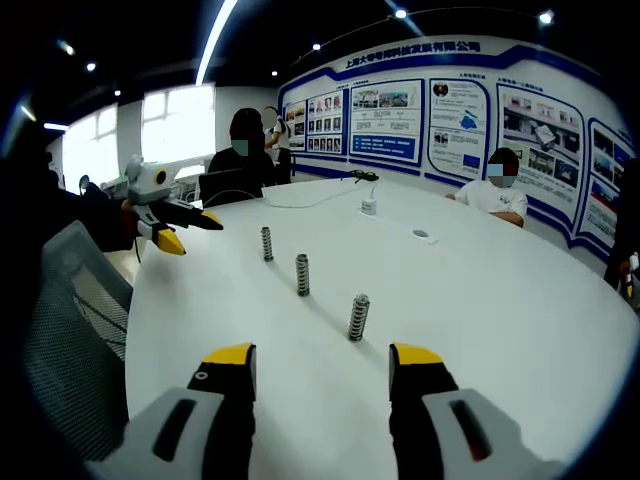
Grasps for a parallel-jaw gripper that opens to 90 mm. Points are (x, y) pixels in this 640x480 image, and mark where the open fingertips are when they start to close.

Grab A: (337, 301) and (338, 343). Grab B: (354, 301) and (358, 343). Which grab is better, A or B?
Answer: B

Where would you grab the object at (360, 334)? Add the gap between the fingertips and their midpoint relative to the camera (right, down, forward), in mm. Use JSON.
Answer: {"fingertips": [[340, 318], [375, 323]], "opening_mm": 36, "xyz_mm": [34, 73, 199]}

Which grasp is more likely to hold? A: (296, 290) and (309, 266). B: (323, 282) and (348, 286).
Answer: A

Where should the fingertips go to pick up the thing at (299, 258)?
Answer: [[281, 274], [324, 280]]

